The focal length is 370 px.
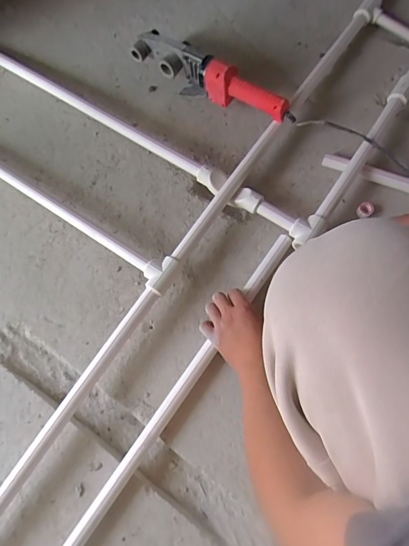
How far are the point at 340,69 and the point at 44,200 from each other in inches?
26.70

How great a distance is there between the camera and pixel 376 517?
0.683ft

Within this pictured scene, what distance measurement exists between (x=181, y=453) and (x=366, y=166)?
2.003 ft

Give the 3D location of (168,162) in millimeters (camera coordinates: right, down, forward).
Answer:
(-71, -218, 737)

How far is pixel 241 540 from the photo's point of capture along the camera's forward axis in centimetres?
56.6

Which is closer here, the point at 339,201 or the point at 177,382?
the point at 177,382

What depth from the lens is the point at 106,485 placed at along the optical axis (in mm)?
560

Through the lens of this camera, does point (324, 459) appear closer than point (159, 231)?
Yes

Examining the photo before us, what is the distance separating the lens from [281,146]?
0.754 m

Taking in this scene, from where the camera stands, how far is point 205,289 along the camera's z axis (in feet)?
2.208

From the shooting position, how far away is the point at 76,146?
773 millimetres

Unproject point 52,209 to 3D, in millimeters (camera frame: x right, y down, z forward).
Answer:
(-284, -118, 694)

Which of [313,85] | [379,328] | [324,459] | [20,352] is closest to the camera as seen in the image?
[379,328]

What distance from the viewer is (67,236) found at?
2.318 ft

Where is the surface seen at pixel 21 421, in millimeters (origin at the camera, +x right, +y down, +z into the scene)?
(-307, 248, 613)

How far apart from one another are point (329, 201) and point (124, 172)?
40.2 centimetres

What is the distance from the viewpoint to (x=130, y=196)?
739 mm

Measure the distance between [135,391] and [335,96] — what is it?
707mm

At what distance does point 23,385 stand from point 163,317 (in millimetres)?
265

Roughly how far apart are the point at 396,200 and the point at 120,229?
0.529m

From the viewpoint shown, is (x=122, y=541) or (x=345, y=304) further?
(x=122, y=541)

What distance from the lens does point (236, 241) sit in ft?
2.307

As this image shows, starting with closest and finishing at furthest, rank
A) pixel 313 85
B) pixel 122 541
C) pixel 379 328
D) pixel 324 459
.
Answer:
pixel 379 328, pixel 324 459, pixel 122 541, pixel 313 85
